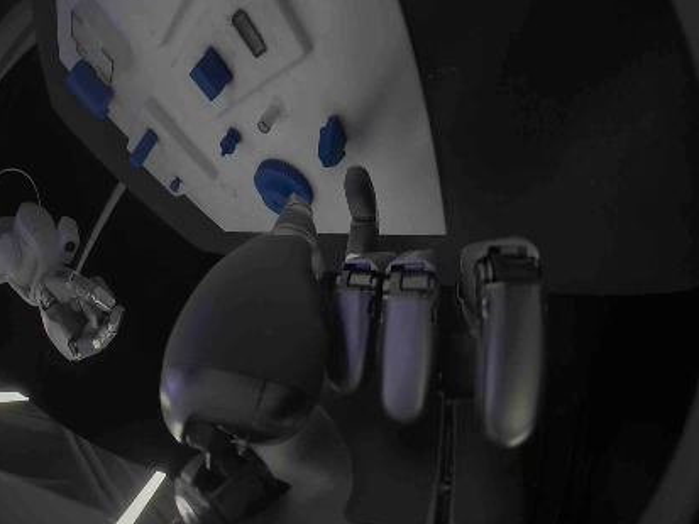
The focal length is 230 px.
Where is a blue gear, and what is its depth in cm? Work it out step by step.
Position in the image: (276, 180)
Opposite edges: (259, 192), (302, 176)
Size in the image = √((302 - 259)² + (192 - 176)²) = 46 px
Real size ≈ 4.3 cm
Depth = focal length · real size / size in the image = 230 · 4.3 / 46 = 21.5 cm
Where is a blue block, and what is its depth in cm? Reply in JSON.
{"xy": [210, 73], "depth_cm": 12.1}
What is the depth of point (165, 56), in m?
0.142
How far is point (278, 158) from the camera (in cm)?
19.6
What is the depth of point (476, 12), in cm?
7.3
